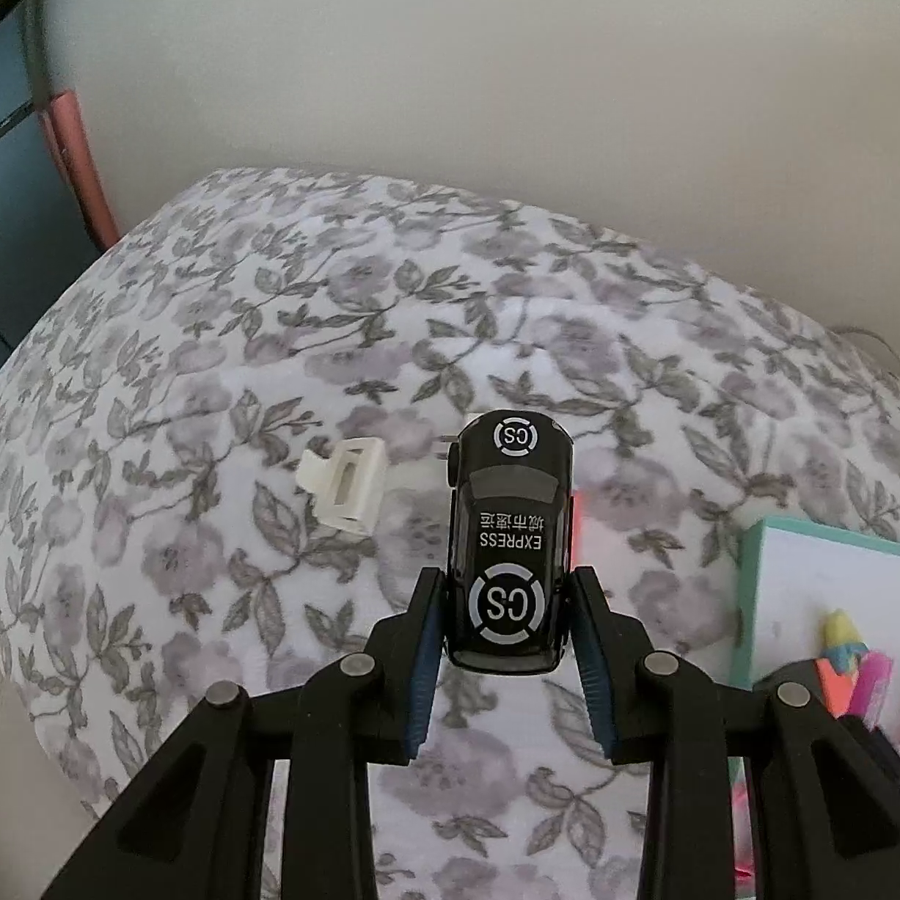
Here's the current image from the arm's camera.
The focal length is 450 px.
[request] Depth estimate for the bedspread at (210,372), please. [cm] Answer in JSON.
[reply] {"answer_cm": 30.3}
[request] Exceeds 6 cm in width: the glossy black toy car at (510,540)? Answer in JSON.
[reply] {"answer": false}
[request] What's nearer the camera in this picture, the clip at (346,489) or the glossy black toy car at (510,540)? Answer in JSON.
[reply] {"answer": "glossy black toy car"}
